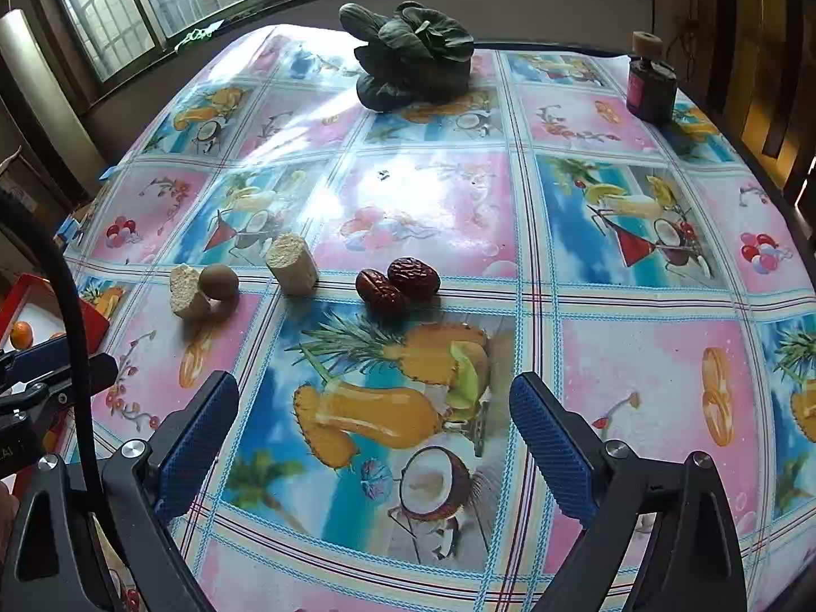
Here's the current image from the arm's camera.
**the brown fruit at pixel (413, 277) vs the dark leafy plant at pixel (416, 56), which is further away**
the dark leafy plant

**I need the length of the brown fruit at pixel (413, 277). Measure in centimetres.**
2.8 cm

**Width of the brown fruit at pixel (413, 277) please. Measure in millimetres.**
19 mm

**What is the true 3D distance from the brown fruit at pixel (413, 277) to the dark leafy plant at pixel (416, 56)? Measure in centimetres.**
26.6 cm

